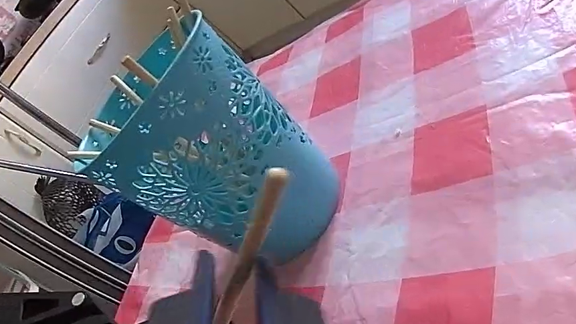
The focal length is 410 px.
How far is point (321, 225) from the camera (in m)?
0.284
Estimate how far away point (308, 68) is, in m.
0.437
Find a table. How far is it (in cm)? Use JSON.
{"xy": [534, 151], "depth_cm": 18.3}
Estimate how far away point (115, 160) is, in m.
0.222
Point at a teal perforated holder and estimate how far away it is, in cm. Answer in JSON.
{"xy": [234, 144], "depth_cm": 23.7}
